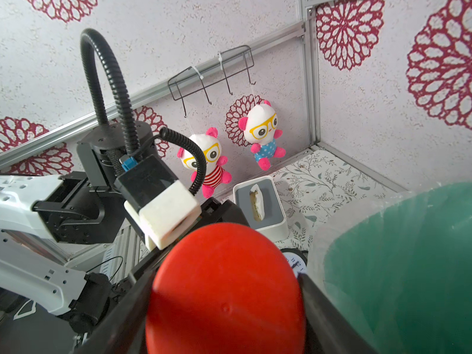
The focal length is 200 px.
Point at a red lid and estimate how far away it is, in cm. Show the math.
Location: (227, 301)
Opposite edges: (152, 288), (299, 287)
Apparent size = sqrt((299 - 152)^2 + (288 - 287)^2) = 147 px
Actual size: about 5.8 cm
Distance = focal length * actual size / apparent size = 200 * 5.8 / 147 = 7.9 cm
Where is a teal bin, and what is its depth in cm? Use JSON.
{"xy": [411, 272], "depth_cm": 23.6}
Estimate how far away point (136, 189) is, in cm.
12.4
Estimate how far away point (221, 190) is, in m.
0.695
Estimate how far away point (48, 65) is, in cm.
46.7
